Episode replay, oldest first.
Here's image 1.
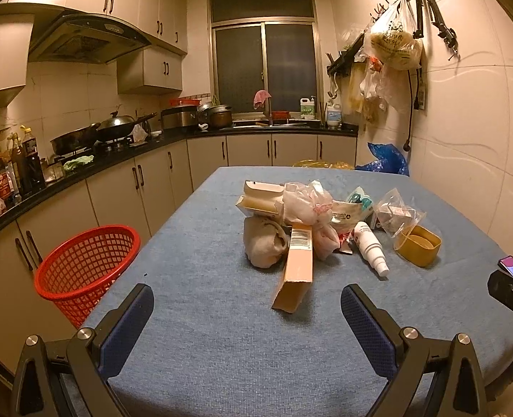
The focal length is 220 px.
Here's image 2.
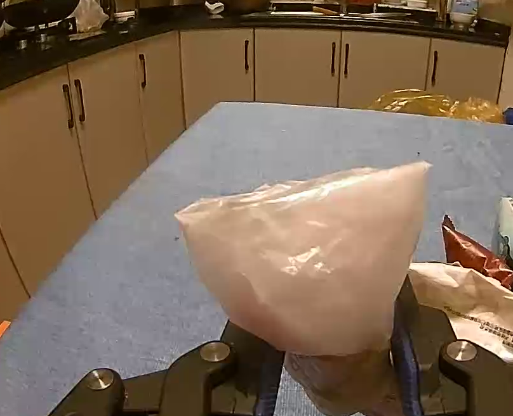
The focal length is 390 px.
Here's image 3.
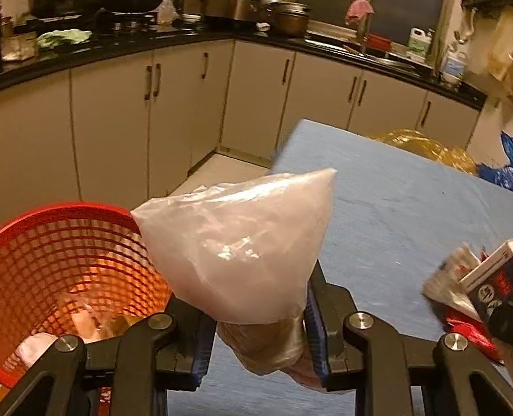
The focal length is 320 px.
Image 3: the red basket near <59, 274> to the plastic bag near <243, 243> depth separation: 22.1 cm
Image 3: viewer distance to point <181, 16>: 146.6 cm
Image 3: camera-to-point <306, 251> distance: 8.2 cm
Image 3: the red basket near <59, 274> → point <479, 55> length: 202.5 cm
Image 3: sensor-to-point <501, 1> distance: 92.0 cm
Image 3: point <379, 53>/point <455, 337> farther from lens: Point <379, 53>
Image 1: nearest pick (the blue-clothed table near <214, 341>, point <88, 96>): The blue-clothed table near <214, 341>
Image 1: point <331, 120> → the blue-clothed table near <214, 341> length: 205.1 cm
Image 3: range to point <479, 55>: 130.3 cm
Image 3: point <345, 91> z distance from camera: 149.6 cm
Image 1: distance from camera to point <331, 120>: 183.6 cm
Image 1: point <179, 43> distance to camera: 162.2 cm
